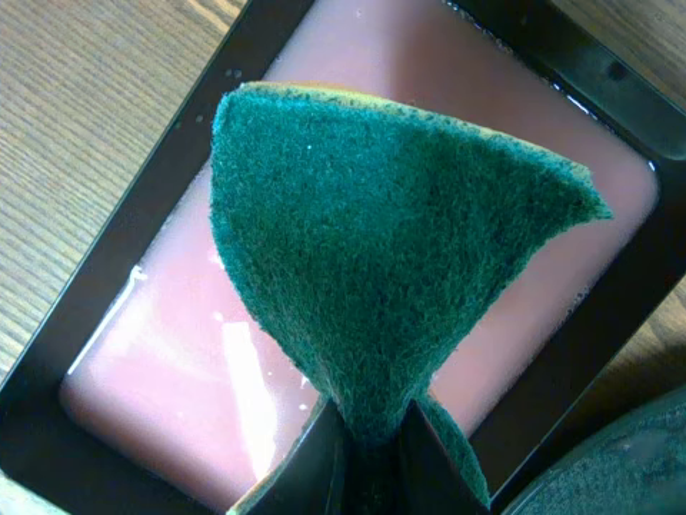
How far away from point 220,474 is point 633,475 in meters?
0.206

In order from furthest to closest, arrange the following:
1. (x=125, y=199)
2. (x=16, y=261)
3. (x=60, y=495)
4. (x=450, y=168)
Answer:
(x=16, y=261) → (x=60, y=495) → (x=125, y=199) → (x=450, y=168)

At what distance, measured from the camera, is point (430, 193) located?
0.074m

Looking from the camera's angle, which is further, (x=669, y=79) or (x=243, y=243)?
(x=669, y=79)

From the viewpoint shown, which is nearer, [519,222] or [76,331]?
[519,222]

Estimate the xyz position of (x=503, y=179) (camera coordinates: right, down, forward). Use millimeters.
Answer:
(26, -13, 73)

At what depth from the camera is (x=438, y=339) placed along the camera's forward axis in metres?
0.078

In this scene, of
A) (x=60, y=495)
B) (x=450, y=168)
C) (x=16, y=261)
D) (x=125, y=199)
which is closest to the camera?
(x=450, y=168)

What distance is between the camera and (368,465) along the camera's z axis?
0.079 meters

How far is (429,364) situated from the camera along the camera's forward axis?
0.079 metres

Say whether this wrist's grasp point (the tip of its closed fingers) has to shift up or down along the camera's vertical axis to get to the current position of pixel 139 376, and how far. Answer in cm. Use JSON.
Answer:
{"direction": "down", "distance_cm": 2.3}

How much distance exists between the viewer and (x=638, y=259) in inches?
7.60

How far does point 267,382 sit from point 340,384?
15.4 cm

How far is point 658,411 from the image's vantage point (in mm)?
212

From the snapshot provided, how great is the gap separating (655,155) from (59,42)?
10.36 inches

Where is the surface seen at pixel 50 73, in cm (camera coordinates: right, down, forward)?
(-12.8, -8.1, 21.1)

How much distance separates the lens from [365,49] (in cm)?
19.8

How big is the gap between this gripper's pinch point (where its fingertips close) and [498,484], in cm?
12.6

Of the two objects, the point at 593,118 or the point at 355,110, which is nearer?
the point at 355,110

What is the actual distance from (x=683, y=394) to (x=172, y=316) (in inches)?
9.63

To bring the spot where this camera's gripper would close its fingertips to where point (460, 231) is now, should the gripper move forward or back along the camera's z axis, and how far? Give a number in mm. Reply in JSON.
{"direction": "back", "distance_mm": 21}

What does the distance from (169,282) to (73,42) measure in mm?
112

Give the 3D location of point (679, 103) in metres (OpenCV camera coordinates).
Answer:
(0.150, -0.069, 0.196)

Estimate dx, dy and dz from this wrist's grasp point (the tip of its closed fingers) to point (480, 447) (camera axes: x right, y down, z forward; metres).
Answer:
(0.059, 0.054, 0.116)

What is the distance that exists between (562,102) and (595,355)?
0.108m

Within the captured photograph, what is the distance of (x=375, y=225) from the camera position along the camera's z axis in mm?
75

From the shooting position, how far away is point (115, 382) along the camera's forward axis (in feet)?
0.744
